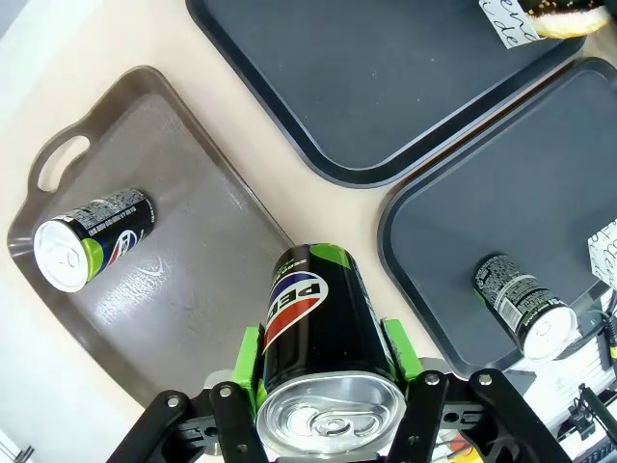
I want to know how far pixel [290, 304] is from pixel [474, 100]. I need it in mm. Roughly 251 millimeters
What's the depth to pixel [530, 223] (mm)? Roughly 306 millimeters
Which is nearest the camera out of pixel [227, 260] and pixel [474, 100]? Pixel [474, 100]
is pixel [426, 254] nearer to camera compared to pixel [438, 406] Nope
